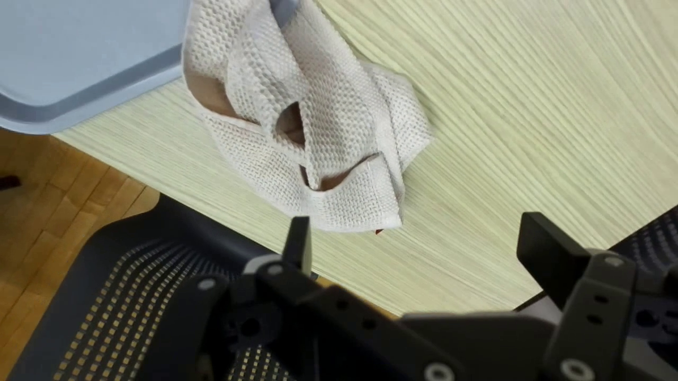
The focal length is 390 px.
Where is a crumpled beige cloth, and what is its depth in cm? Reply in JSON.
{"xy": [339, 121], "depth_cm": 32.3}
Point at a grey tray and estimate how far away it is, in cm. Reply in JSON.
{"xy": [90, 48], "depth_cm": 31.0}
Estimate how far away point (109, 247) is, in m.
0.530
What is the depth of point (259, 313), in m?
0.106
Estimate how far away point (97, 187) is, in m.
1.248
